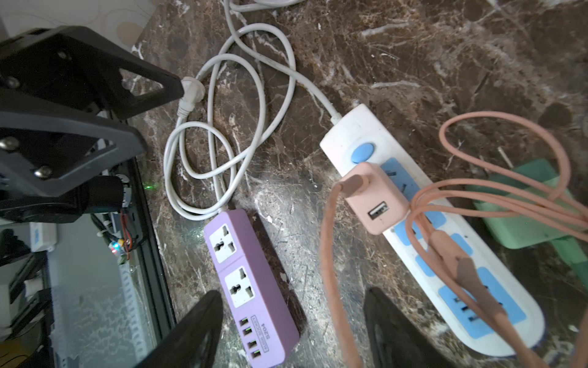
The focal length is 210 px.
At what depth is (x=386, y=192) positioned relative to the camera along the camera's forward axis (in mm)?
125

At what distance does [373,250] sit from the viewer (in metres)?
0.20

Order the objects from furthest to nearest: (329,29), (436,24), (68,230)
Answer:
(68,230), (329,29), (436,24)

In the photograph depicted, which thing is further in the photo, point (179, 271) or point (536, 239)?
point (179, 271)

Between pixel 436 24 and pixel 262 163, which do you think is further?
pixel 262 163

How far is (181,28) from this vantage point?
34.9 cm

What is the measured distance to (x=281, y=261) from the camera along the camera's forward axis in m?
0.24

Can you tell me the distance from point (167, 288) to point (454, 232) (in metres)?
0.39

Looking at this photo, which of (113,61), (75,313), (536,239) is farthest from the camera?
(75,313)

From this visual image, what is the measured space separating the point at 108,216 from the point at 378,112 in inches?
20.24

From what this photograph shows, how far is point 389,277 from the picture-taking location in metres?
0.19

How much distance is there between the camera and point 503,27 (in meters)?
0.16

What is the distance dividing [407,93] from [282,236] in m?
0.19

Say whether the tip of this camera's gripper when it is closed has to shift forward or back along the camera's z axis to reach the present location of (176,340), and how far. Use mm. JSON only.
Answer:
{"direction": "back", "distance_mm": 30}

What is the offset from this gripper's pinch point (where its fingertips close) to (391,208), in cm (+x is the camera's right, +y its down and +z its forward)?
(6.0, -3.5, 3.0)

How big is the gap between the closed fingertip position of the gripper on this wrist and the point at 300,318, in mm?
159

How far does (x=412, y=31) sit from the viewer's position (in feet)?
0.61

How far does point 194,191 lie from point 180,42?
24.0 cm

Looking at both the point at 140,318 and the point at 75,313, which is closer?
the point at 140,318

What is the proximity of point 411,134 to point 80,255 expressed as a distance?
28.11 inches

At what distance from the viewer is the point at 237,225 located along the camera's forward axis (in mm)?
242

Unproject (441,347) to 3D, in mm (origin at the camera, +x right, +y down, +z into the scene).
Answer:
(120, 126, 168)

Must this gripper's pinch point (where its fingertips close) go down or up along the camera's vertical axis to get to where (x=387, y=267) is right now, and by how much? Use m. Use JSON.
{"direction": "down", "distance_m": 0.023}

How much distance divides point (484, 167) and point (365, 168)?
97 millimetres

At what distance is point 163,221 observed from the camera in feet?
1.14

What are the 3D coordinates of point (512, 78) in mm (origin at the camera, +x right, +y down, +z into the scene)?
(164, -73, 155)

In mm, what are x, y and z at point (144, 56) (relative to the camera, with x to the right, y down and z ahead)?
(-290, -227, 400)
